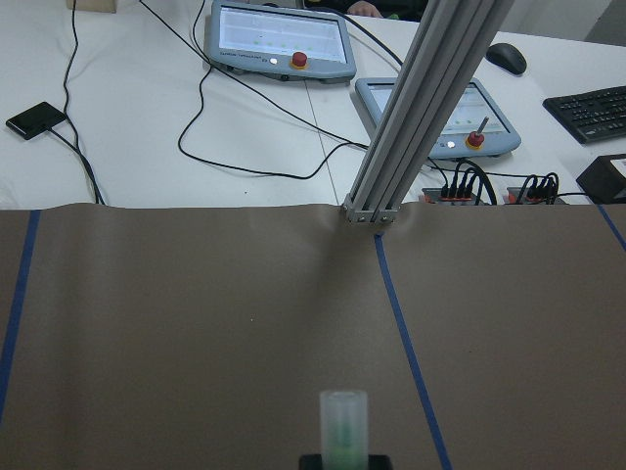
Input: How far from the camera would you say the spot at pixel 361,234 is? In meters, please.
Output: Around 0.583m.
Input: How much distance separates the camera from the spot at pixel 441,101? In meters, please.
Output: Around 0.448m.
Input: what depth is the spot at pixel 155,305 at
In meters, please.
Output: Around 0.473m.
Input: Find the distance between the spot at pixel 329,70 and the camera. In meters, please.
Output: Around 0.915m.
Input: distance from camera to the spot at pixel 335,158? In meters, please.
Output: Around 0.814m.
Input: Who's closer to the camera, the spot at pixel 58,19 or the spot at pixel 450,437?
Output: The spot at pixel 450,437.
